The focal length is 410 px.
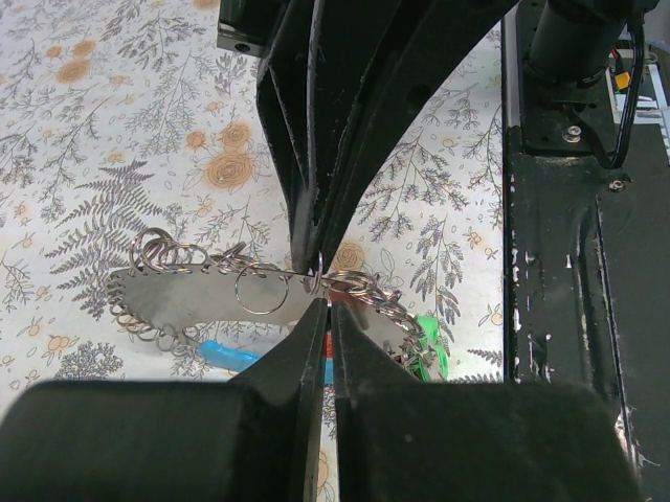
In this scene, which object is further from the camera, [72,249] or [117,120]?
[117,120]

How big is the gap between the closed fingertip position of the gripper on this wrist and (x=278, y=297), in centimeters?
4.4

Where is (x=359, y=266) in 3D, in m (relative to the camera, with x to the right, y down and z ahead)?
(0.017, 0.007, 0.306)

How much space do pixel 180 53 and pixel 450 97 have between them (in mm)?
303

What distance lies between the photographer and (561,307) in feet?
0.893

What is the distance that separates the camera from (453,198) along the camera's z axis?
32.3cm

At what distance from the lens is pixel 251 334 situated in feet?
0.953

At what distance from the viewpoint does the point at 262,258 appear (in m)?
0.319

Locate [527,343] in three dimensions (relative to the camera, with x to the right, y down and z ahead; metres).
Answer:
(0.124, 0.057, 0.264)

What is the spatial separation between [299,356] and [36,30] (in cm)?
64.0

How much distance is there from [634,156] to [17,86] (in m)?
0.628

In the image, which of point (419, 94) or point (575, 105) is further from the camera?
point (575, 105)

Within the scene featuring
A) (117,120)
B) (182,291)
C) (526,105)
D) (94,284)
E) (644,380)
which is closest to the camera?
(182,291)

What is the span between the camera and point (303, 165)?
5.96 inches

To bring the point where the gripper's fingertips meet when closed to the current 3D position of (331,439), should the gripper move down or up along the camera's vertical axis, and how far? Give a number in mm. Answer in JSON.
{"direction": "down", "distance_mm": 96}

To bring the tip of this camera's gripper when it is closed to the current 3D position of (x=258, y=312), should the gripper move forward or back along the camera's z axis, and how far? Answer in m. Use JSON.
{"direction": "forward", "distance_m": 0.053}

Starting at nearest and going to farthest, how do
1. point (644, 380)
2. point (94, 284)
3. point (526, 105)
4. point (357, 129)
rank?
point (357, 129), point (644, 380), point (94, 284), point (526, 105)

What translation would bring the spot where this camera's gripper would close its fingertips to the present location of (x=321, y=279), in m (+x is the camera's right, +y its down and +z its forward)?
(-0.003, -0.009, 0.021)

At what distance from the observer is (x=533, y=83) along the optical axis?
35.8 cm

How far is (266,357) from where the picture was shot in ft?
0.302

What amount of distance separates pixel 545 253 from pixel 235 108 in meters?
0.311

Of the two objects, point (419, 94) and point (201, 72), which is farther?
point (201, 72)

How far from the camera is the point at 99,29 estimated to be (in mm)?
495

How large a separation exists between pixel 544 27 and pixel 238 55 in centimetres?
30.1

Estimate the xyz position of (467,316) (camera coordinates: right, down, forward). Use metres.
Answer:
(0.089, 0.041, 0.278)

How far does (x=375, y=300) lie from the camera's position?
178 mm

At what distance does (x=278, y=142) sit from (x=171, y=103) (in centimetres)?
30.8
